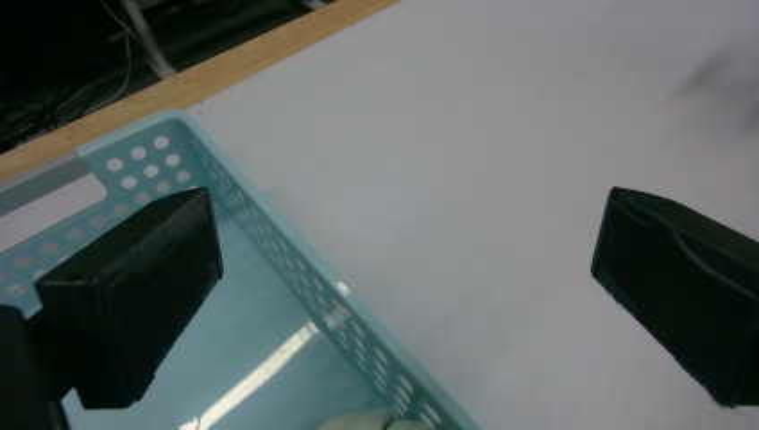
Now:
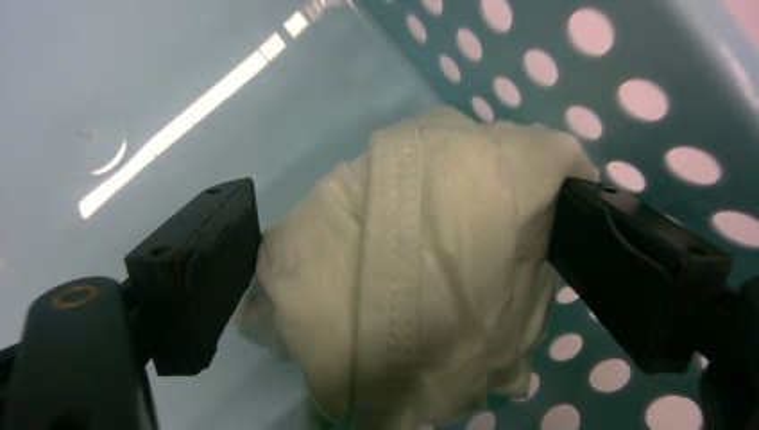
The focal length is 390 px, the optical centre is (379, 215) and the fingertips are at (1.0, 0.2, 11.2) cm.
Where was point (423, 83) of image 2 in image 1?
[373, 393]
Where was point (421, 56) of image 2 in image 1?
[368, 379]
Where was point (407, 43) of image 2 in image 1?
[360, 371]
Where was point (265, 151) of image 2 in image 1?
out of view
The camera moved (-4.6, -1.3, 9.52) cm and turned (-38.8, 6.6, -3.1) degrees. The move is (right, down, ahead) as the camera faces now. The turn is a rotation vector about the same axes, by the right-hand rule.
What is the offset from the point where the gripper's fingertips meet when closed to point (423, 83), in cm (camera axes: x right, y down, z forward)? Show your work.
Match in image 1: (373, 393)
Lens distortion: small
Corrected for the turn = (373, 393) rotated by (38.8, -6.6, 3.1) degrees = (326, 114)
Disparity in x = 326 - 423 = -97 px
Pixels from centre = 326 - 379 = -53 px
Depth = (focal length * move right - pixels from centre * move ahead) / disparity = (390 * (-4.6) - (-53) * 9.52) / (-97) = (-1794 - (-504.56)) / (-97) = -1289.44 / (-97) = 13.3 cm
Right of the camera = (x - centre x) * depth / focal length = (423 - 379) * 13.3 / 390 = 1.5 cm
Down from the camera = (y - centre y) * depth / focal length = (83 - 215) * 13.3 / 390 = -4.5 cm
From the fingertips = (right, down, depth) - fingertips = (1.5, -4.5, 13.3) - (1.0, 0.2, 11.2) = (0.5, -4.7, 2.1) cm
If I closed now, would that point be between the fingertips? no
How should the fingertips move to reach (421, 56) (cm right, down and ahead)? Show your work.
Match in image 1: (368, 379)
Lens distortion: small
Corrected for the turn = (368, 379) rotated by (38.8, -6.6, 3.1) degrees = (321, 101)
Disparity in x = 321 - 421 = -100 px
Pixels from centre = 321 - 379 = -58 px
Depth = (focal length * move right - pixels from centre * move ahead) / disparity = (390 * (-4.6) - (-58) * 9.52) / (-100) = (-1794 - (-552.16)) / (-100) = -1241.84 / (-100) = 12.4 cm
Right of the camera = (x - centre x) * depth / focal length = (421 - 379) * 12.4 / 390 = 1.3 cm
Down from the camera = (y - centre y) * depth / focal length = (56 - 215) * 12.4 / 390 = -5.1 cm
From the fingertips = (right, down, depth) - fingertips = (1.3, -5.1, 12.4) - (1.0, 0.2, 11.2) = (0.3, -5.3, 1.2) cm
If I closed now, would that point be between the fingertips? no
